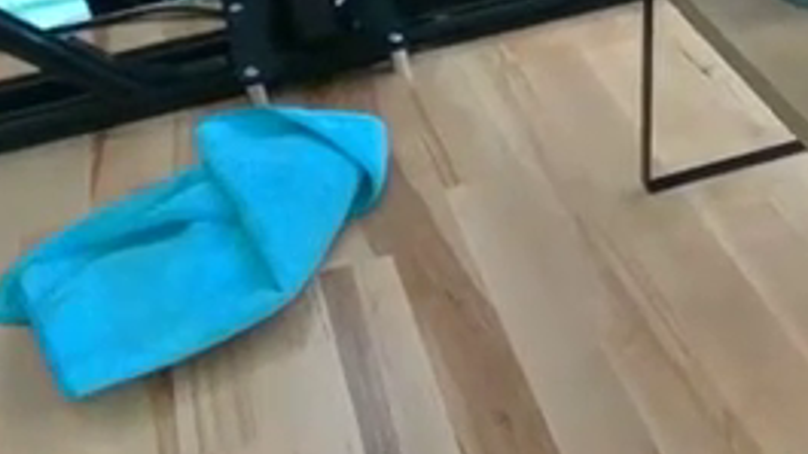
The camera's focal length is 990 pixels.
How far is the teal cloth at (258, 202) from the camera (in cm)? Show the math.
True size ≈ 25.1 cm
Edge pixels: (46, 360), (374, 116)
Size in the image = √((374 − 46)² + (360 − 116)²) = 409 px
Distance from the camera = focal length × true size ÷ size in the image = 990 × 25.1 ÷ 409 = 60.8 cm
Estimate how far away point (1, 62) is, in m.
0.80
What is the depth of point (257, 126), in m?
0.63
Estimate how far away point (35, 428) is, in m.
0.52
